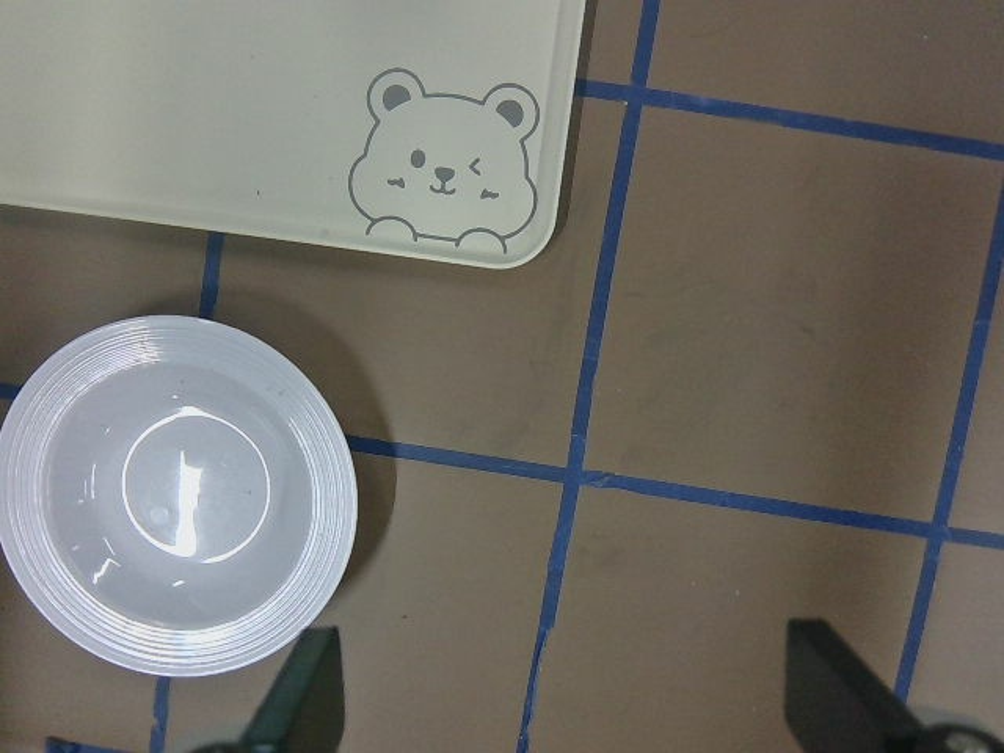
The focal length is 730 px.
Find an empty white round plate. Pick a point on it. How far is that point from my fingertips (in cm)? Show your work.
Where the fingertips would meet: pixel (559, 641), depth ≈ 16.0 cm
Empty white round plate: pixel (171, 494), depth ≈ 46.1 cm
Ahead = object depth - fingertip depth = 46.1 - 16.0 = 30.1 cm
Right of the fingertips ≈ -22.3 cm
Down from the fingertips ≈ 1.6 cm
Total distance = √(ahead² + right² + down²) = √(30.1² + (-22.3)² + 1.6²) = 37.5 cm
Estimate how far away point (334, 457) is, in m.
0.435
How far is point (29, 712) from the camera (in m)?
0.483
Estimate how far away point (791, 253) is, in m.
0.451
